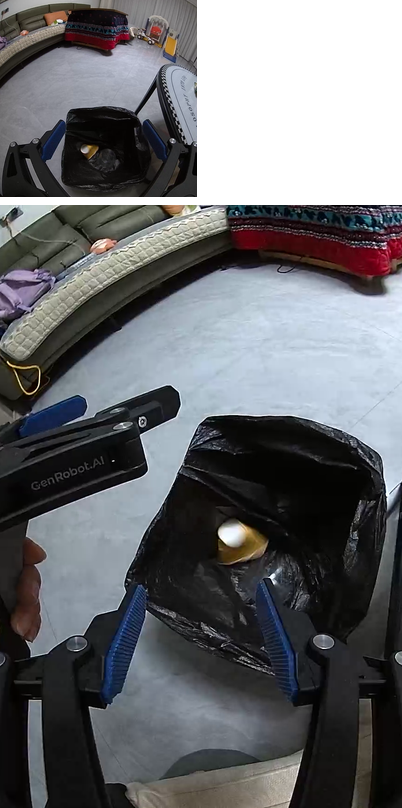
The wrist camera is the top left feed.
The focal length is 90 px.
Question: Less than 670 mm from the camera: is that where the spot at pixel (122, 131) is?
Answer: Yes

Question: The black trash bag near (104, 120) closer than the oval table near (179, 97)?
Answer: No

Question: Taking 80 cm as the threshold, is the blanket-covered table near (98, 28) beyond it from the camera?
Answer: Yes

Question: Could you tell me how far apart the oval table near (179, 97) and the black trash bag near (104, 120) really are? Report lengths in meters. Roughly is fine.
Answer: Approximately 0.33 m

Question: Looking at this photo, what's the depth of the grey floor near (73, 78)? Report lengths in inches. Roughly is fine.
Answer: Approximately 35 in

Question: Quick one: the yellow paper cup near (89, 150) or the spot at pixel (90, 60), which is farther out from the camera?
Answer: The spot at pixel (90, 60)

